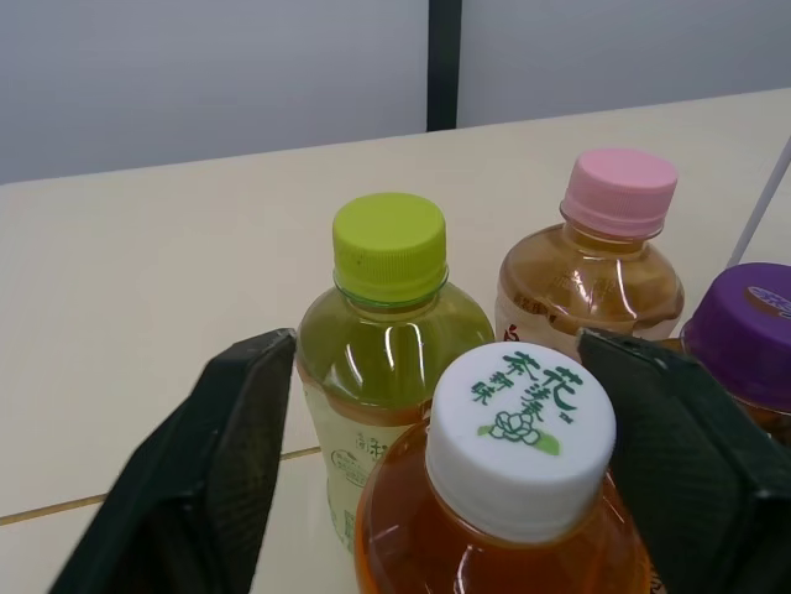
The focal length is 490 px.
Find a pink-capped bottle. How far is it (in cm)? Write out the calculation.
Pixel: (604, 249)
Edge pixels: (504, 258), (657, 248)
Size in the image = sqrt((657 - 504)**2 + (258 - 248)**2) = 153 px
Physical size ~ 5.0 cm
Distance = focal length * physical size / size in the image = 490 * 5.0 / 153 = 16.0 cm
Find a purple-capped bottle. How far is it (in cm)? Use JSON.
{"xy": [749, 322], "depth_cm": 10.6}
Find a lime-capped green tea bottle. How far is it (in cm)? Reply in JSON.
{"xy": [387, 309], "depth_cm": 12.8}
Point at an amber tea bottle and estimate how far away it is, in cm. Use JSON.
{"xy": [519, 428], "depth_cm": 7.0}
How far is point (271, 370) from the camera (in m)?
0.08
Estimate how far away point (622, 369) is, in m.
0.09
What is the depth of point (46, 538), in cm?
21.6
